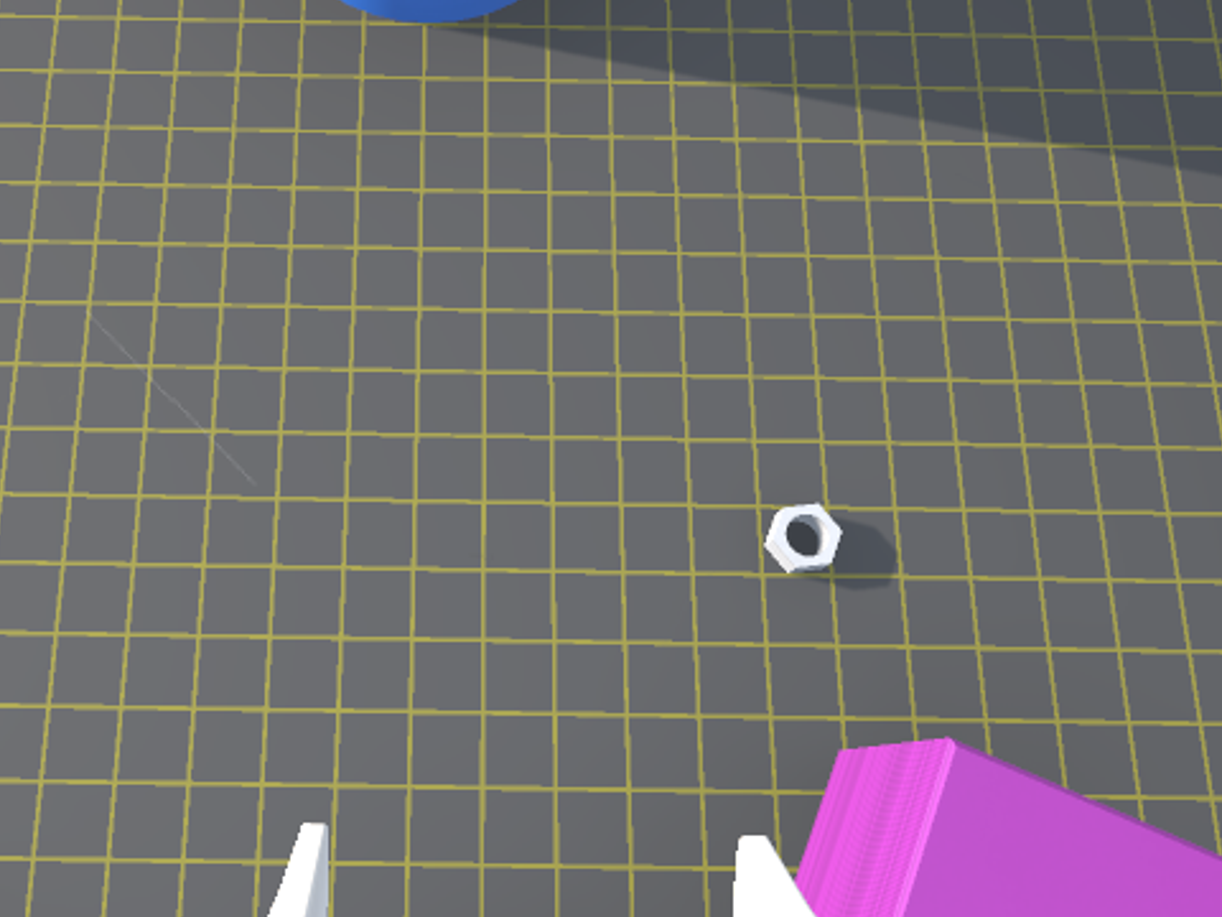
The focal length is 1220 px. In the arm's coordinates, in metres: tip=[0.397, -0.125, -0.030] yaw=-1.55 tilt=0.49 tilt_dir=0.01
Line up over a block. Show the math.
Block: pixel (1024, 915)
Going straight down, the gripper lands at: (495, 845)
Gap right in the image ≈ 0.058 m
Gap up in the image ≈ -0.005 m
Image right, in the arm's axes = (cos(yaw), sin(yaw)) = (cos(-1.55), sin(-1.55)) = (0.021, -1.000)
Image up, in the arm's axes = (-sin(yaw), cos(yaw)) = (1.000, 0.021)
Move = gap right * image right + gap up * image up = 0.058 * (0.021, -1.000) + (-0.005) * (1.000, 0.021) = (-0.004, -0.058) m
Target = tip + move = (0.397, -0.125) + (-0.004, -0.058) = (0.393, -0.183) m
Length of the move = sqrt((-0.004)^2 + (-0.058)^2) = 0.058 m
Lined up before moving (within 0.02 m)? 0.058 >= 0.02, so no
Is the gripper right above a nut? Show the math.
Nut: pixel (818, 523)
Going straight down, the gripper lands at: (495, 845)
Gap right in the image ≈ 0.050 m
Gap up in the image ≈ 0.050 m
Image right, in the arm's axes = (cos(yaw), sin(yaw)) = (cos(-1.55), sin(-1.55)) = (0.021, -1.000)
Image up, in the arm's axes = (-sin(yaw), cos(yaw)) = (1.000, 0.021)
Move = gap right * image right + gap up * image up = 0.050 * (0.021, -1.000) + 0.050 * (1.000, 0.021) = (0.051, -0.049) m
Target = tip + move = (0.397, -0.125) + (0.051, -0.049) = (0.448, -0.174) m
Length of the move = sqrt(0.051^2 + (-0.049)^2) = 0.071 m
Lined up (within 0.02 m)? 0.071 >= 0.02, so no
